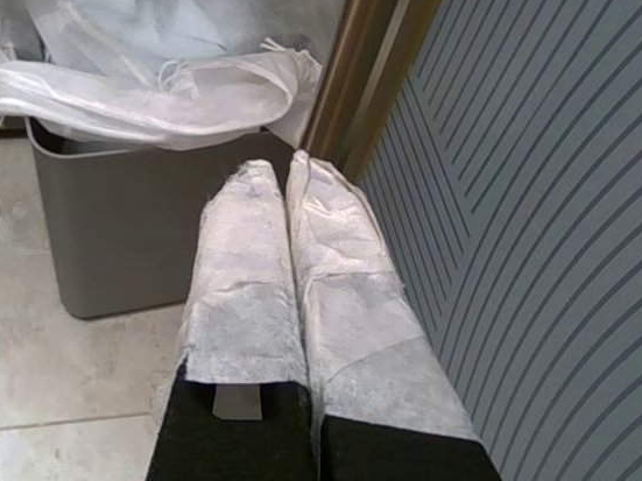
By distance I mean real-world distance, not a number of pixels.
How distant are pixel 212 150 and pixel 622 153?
1.175 ft

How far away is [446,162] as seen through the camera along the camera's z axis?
0.429 m

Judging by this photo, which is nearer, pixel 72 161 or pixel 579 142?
pixel 579 142

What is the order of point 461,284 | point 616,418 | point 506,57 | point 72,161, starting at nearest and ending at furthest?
point 616,418, point 506,57, point 461,284, point 72,161

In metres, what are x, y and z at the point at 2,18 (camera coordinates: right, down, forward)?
(-0.262, -0.184, 0.583)

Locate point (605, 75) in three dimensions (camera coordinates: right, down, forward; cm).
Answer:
(11.1, -6.6, 31.3)

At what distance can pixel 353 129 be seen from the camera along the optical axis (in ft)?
1.360

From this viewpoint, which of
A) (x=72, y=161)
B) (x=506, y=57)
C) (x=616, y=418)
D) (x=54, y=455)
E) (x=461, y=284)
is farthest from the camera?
(x=54, y=455)

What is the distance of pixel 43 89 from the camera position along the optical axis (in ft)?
1.840

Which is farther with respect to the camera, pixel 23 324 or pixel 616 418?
pixel 23 324

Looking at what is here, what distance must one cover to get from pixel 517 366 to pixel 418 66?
179 mm

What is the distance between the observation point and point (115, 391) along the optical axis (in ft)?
2.498

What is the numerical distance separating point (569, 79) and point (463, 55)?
85 millimetres

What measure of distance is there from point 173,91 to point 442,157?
0.236m

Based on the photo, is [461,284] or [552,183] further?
[461,284]

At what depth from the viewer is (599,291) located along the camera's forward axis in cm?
32.7

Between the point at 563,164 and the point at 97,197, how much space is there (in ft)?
1.302

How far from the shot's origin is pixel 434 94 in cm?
43.7

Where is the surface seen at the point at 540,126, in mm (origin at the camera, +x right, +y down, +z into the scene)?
(97, -52, 353)

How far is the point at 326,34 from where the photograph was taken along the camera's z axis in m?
0.662

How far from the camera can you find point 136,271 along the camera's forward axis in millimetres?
737

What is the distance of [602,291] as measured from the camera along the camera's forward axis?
32.3cm

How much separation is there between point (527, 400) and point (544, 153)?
12.0 centimetres
